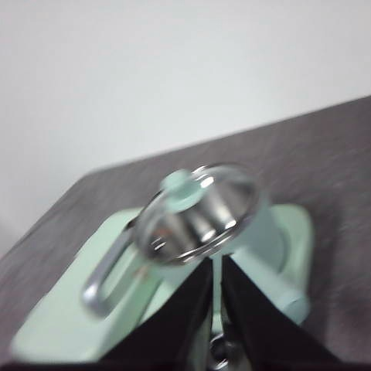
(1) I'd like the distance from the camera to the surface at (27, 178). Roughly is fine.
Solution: Roughly 132 cm from the viewpoint.
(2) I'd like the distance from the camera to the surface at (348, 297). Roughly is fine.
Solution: Roughly 37 cm from the viewpoint.
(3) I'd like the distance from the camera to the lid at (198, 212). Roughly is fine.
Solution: Roughly 40 cm from the viewpoint.
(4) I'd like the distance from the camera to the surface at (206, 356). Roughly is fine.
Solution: Roughly 10 cm from the viewpoint.
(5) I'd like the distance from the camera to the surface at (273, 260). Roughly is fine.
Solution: Roughly 36 cm from the viewpoint.
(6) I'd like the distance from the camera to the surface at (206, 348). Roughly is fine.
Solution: Roughly 10 cm from the viewpoint.
